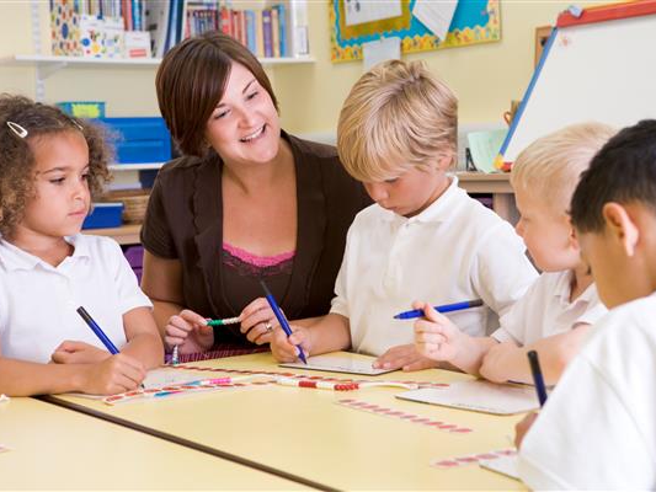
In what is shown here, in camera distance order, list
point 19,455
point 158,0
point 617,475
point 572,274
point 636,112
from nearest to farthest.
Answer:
point 617,475 < point 19,455 < point 572,274 < point 636,112 < point 158,0

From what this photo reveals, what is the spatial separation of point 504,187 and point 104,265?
134 cm

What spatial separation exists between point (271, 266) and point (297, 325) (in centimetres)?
24

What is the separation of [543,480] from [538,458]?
0.02 metres

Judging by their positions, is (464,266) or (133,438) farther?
(464,266)

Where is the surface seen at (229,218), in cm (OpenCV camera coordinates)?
(-21, -6, 216)

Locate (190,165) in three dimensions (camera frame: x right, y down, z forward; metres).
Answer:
(-0.30, -0.18, 2.23)

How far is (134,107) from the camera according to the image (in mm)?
4233

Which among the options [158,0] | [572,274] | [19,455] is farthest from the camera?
[158,0]

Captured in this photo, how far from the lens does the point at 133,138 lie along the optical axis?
398cm

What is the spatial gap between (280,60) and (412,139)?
2673 mm

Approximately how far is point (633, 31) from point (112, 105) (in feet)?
7.25

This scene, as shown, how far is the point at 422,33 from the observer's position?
3.80 metres

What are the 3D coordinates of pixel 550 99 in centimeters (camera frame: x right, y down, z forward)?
(65, -43, 296)

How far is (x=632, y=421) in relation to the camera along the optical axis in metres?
0.80

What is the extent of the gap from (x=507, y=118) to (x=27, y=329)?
189cm

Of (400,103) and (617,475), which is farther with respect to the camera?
(400,103)

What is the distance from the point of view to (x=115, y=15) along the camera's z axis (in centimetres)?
398

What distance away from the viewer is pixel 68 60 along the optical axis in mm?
3768

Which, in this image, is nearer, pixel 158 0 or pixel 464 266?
pixel 464 266

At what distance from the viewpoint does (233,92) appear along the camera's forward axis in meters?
2.01

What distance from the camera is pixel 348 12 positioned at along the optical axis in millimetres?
4153

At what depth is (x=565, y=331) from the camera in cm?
141
